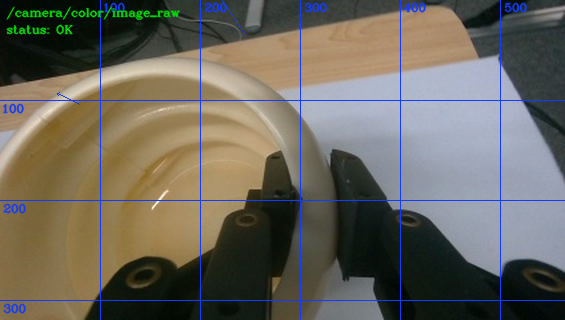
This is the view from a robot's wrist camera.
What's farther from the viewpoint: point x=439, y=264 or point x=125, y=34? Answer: Point x=125, y=34
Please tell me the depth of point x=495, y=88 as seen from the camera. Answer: 7.9 inches
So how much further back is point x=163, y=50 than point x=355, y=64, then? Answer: 45.6 inches
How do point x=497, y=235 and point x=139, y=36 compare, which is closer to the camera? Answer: Point x=497, y=235
